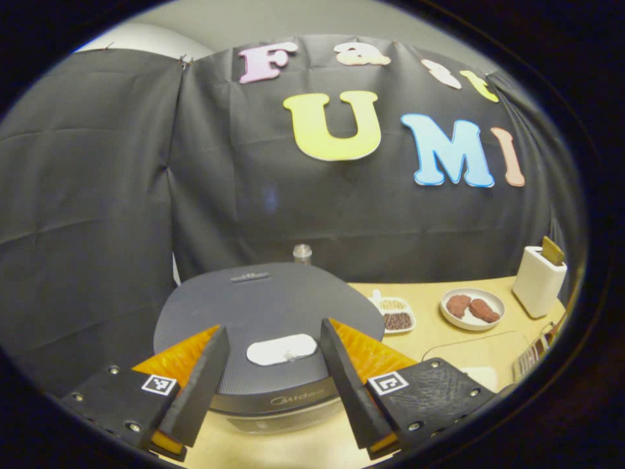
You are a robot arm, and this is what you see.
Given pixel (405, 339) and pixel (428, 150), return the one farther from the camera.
pixel (428, 150)
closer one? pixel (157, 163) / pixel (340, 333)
pixel (340, 333)
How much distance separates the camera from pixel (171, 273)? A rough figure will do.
approx. 731 mm
